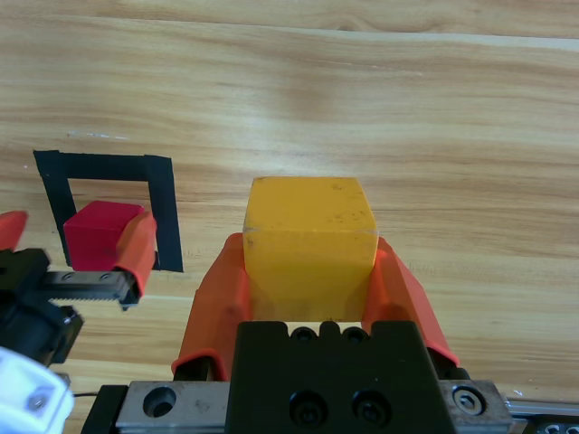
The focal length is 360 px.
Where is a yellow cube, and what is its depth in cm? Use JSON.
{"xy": [310, 234], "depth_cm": 11.2}
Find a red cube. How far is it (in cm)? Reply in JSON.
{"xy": [93, 231], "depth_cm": 24.1}
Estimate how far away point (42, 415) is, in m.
0.15
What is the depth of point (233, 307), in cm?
10.2
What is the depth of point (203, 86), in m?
0.23
